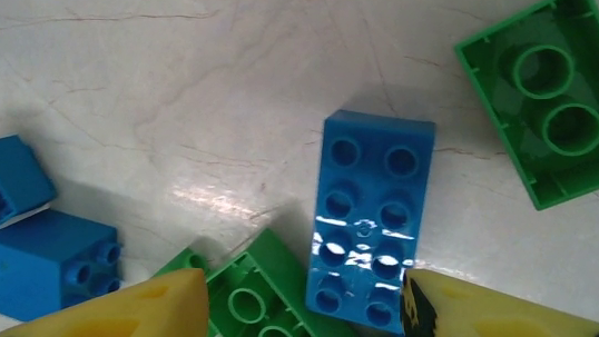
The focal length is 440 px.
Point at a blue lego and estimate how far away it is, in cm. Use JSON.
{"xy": [374, 167], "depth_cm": 12.6}
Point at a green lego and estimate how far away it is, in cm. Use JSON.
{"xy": [548, 70], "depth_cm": 11.4}
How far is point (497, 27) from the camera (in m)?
0.11
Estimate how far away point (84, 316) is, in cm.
7.1
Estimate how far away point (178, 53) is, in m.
0.16
